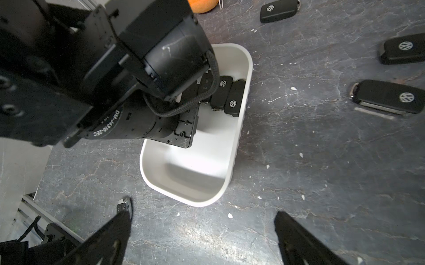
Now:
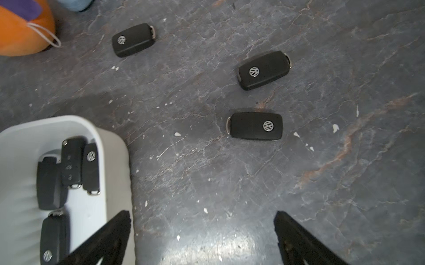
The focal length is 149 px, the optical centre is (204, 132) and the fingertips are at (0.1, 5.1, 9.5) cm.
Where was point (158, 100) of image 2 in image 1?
[284, 59]
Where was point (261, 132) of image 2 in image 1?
[394, 101]
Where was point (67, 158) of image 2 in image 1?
[205, 81]
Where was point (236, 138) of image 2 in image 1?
[356, 104]
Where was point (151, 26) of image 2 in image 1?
[299, 1]
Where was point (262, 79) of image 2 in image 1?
[413, 54]
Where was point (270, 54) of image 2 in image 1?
out of view
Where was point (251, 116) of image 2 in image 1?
[387, 85]
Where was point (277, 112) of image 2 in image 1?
[422, 89]
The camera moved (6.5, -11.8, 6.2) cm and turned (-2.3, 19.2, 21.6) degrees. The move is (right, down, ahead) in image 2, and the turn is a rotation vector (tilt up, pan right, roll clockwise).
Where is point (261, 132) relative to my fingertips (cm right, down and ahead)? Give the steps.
In image 1: (394, 101)
Lens distortion: small
Without the rotation = (394, 101) rotated by (2.3, -19.2, -21.6) degrees = (284, 60)
Parallax in y = 60 - 132 = -72 px
Pixels from centre = 60 - 132 = -72 px
Depth = (focal length × move down - pixels from centre × move ahead) / parallax = (149 × (-11.8) - (-72) × 6.2) / (-72) = (-1758.2 - (-446.4)) / (-72) = -1311.8 / (-72) = 18.2 cm
Right of the camera = (x - centre x) × depth / focal length = (261 - 204) × 18.2 / 149 = 7.0 cm
Down from the camera = (y - centre y) × depth / focal length = (132 - 132) × 18.2 / 149 = 0.0 cm
From the fingertips = (right, down, depth) - fingertips = (7.0, 0.0, 18.2) - (0.1, 5.1, 9.5) = (6.9, -5.1, 8.7) cm
If I closed now, would that point be between the fingertips? no
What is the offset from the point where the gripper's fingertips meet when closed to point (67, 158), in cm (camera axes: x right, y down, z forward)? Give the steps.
In image 1: (205, 81)
Lens distortion: small, but non-square pixels can throw off triangulation
Depth ≈ 21.2 cm
Right of the camera ≈ -19.5 cm
Down from the camera ≈ 3.4 cm
From the fingertips = (right, down, depth) - fingertips = (-19.5, 3.4, 21.2) - (0.1, 5.1, 9.5) = (-19.6, -1.7, 11.7) cm
If I closed now, would that point be between the fingertips? no
